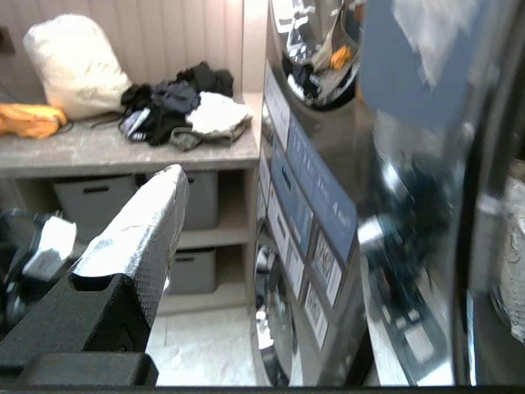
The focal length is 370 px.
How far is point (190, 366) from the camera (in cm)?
148.0
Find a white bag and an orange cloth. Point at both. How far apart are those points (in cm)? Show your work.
White bag: at (77, 65), depth ≈ 117.4 cm
Orange cloth: at (19, 121), depth ≈ 112.3 cm
Offset across the image ≈ 23.8 cm
Depth offset = 117.4 - 112.3 = 5.1 cm
Distance = sqrt(offset across the image^2 + depth offset^2) = sqrt(23.8^2 + 5.1^2) = 24.3 cm
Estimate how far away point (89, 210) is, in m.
1.234
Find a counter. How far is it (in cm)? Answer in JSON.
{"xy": [100, 150], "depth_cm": 113.8}
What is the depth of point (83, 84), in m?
1.187
